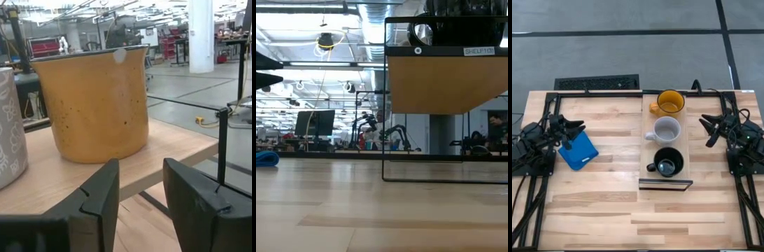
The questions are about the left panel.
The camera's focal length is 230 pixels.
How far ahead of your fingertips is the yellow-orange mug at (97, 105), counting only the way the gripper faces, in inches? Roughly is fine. 3
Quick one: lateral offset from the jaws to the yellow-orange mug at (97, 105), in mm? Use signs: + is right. -29
